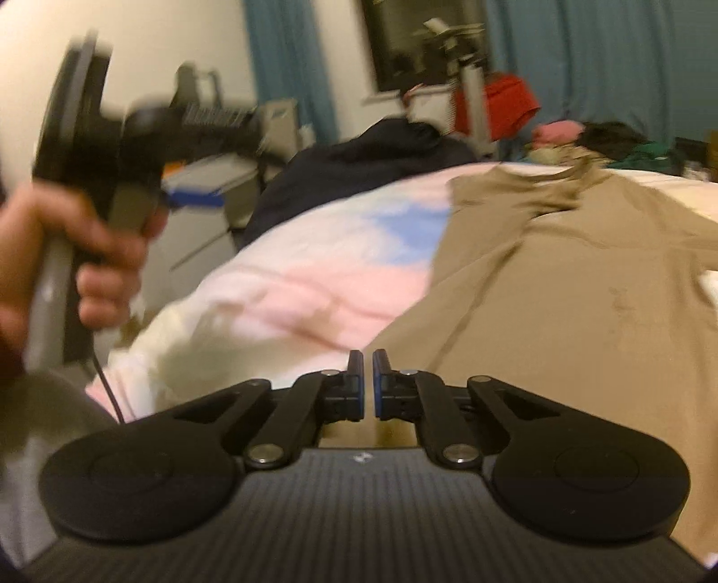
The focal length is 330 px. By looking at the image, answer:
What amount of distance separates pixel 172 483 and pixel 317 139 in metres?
2.222

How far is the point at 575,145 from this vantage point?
1.087m

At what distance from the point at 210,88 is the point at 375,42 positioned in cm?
105.1

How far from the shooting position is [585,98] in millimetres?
1131

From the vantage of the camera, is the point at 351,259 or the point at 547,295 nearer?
the point at 547,295

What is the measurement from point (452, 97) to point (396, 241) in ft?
3.118

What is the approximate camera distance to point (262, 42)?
1710mm

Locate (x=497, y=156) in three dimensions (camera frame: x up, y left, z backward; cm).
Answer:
(53.2, -55.5, -125.8)

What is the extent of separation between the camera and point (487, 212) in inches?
17.75

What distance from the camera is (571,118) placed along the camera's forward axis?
1.203m

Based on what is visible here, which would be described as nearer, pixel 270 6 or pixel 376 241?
pixel 376 241

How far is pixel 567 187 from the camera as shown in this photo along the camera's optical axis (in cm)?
45.5

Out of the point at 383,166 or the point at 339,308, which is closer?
the point at 339,308

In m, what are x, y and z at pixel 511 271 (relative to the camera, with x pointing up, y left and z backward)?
(0.012, -0.159, -0.339)

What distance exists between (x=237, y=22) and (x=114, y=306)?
247.5 cm

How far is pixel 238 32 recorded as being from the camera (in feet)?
5.595

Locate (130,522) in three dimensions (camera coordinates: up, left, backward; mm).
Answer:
(-38, 37, -33)

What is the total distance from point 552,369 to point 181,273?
1.239 m

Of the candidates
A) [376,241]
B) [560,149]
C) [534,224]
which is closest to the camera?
[534,224]

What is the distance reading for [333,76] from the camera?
1796 millimetres

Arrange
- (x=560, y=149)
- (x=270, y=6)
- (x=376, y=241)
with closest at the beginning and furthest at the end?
1. (x=376, y=241)
2. (x=560, y=149)
3. (x=270, y=6)

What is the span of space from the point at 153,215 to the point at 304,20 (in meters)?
2.166

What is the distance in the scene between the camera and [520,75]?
1.192m
